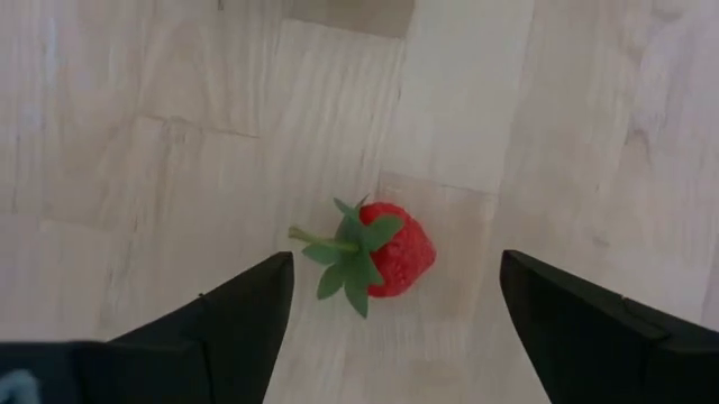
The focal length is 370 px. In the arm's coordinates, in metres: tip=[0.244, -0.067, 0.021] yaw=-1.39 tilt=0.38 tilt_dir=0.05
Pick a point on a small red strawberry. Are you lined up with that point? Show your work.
Small red strawberry: at (378, 254)
Where the gripper would land: (394, 263)
Error right in the image ≈ -0.006 m
Error up in the image ≈ 0.003 m
Image right, in the arm's axes = (cos(yaw), sin(yaw)) = (cos(-1.39), sin(-1.39)) = (0.180, -0.984)
Image up, in the arm's axes = (-sin(yaw), cos(yaw)) = (0.984, 0.180)
Move = error right × image right + error up × image up = -0.006 × (0.180, -0.984) + 0.003 × (0.984, 0.180) = (0.002, 0.006) m
Goal = tip + move = (0.244, -0.067) + (0.002, 0.006) = (0.246, -0.061) m
Length of the move = √(0.002² + 0.006²) = 0.006 m
Lined up (within 0.02 m)? 0.006 < 0.02, so yes
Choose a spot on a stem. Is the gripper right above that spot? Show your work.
Stem: at (298, 233)
Where the gripper would land: (394, 263)
Error right in the image ≈ -0.032 m
Error up in the image ≈ 0.008 m
Image right, in the arm's axes = (cos(yaw), sin(yaw)) = (cos(-1.39), sin(-1.39)) = (0.180, -0.984)
Image up, in the arm's axes = (-sin(yaw), cos(yaw)) = (0.984, 0.180)
Move = error right × image right + error up × image up = -0.032 × (0.180, -0.984) + 0.008 × (0.984, 0.180) = (0.002, 0.033) m
Goal = tip + move = (0.244, -0.067) + (0.002, 0.033) = (0.246, -0.034) m
Length of the move = √(0.002² + 0.033²) = 0.033 m
Lined up (within 0.02 m)? 0.033 ≥ 0.02, so no
